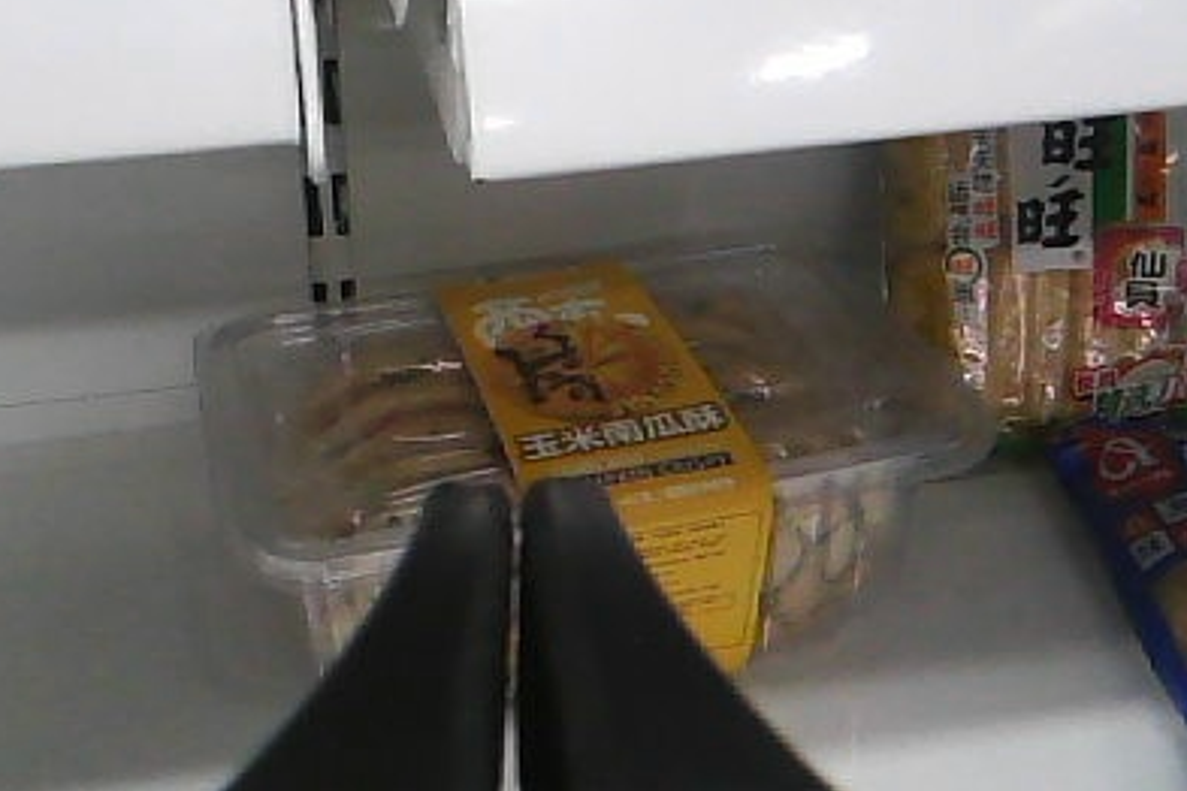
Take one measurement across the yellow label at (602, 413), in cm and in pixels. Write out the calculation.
Actual size ~ 15.1 cm
Edge pixels: (505, 279), (757, 629)
Size in the image = sqrt((757 - 505)**2 + (629 - 279)**2) = 431 px
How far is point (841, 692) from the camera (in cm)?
48.0
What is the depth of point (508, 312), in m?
0.524
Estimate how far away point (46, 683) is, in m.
0.498
